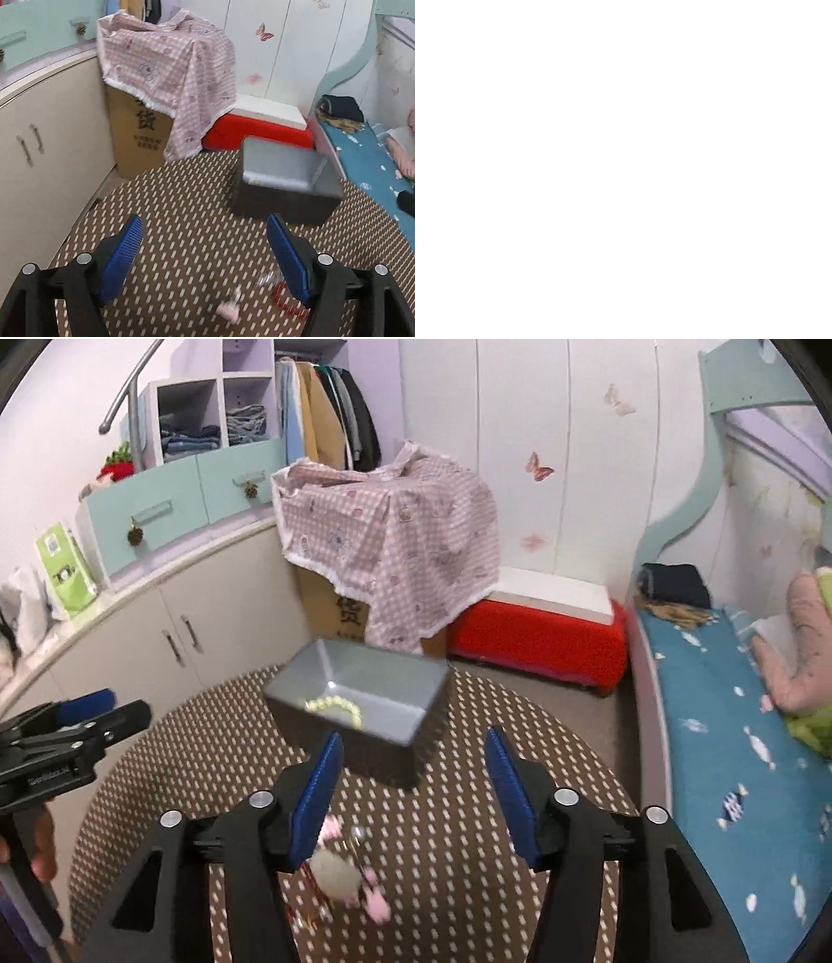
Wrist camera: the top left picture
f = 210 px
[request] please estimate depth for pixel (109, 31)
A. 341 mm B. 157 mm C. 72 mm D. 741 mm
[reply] D
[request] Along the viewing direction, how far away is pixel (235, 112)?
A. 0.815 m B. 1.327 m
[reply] B
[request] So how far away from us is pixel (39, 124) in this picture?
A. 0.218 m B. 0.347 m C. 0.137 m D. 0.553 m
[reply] D
